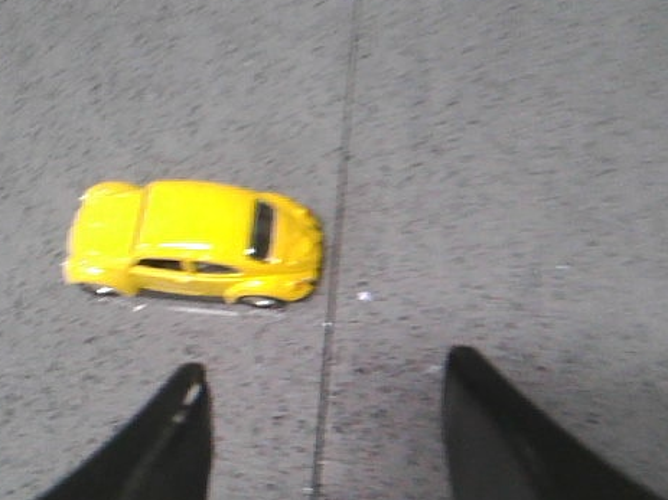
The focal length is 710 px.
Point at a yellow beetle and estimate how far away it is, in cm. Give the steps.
Pixel: (230, 242)
Opposite edges: (69, 230), (321, 252)
Span in the image = √((321 - 69)² + (252 - 230)²) = 253 px
True span ≈ 10.6 cm
Depth = focal length · true span / span in the image = 710 · 10.6 / 253 = 29.7 cm
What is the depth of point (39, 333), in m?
0.303
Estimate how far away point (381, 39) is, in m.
0.363
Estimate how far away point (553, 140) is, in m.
0.330
